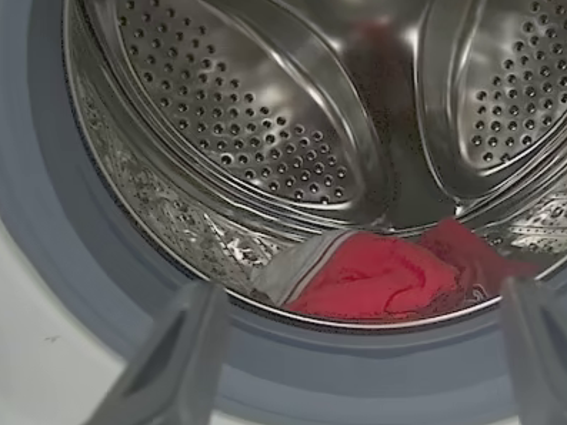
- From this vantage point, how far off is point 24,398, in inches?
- 14.7 in
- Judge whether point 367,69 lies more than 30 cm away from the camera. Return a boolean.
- true
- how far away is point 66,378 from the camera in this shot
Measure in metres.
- 0.366 m
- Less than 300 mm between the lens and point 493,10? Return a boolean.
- false
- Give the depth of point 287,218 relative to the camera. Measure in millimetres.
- 747 mm
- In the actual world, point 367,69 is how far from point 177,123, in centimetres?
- 19.7 cm
